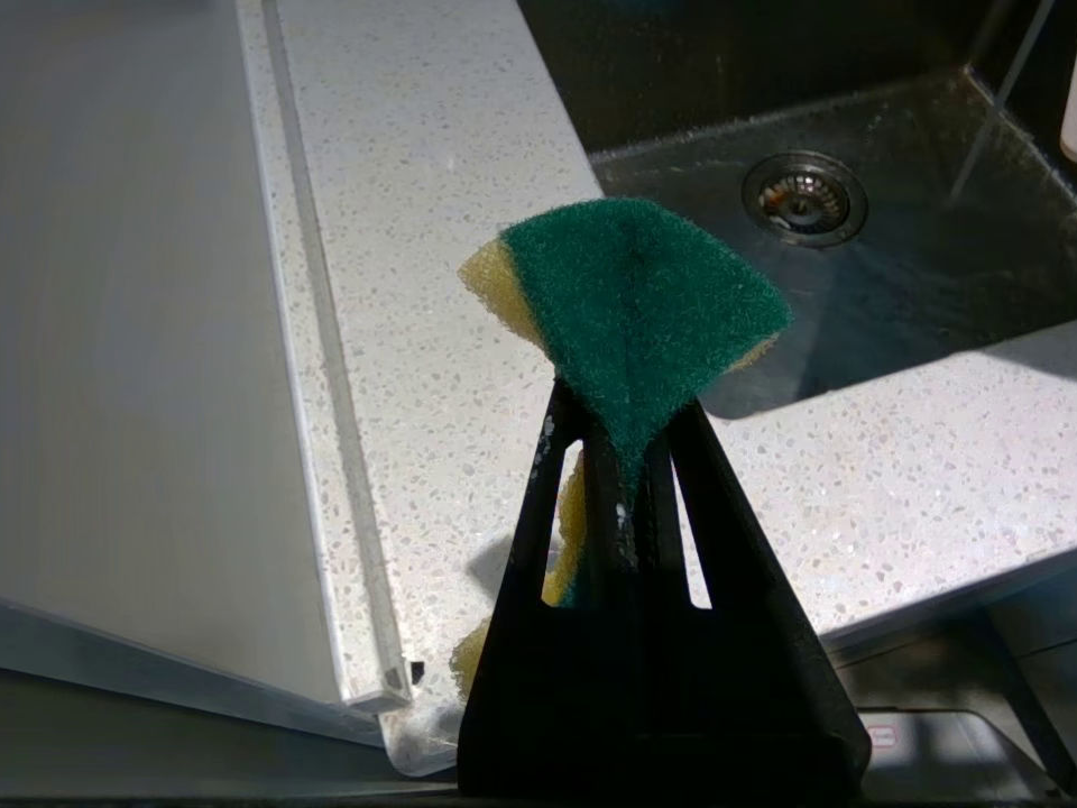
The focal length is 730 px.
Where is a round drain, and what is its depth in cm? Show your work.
Position in the image: (806, 203)
Edge pixels: (743, 199), (865, 199)
Apparent span = 865 - 743 = 122 px
True span ≈ 11.6 cm
Depth = focal length * true span / apparent span = 730 * 11.6 / 122 = 69.4 cm
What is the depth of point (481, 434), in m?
0.33
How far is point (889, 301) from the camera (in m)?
0.63
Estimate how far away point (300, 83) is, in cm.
45.1
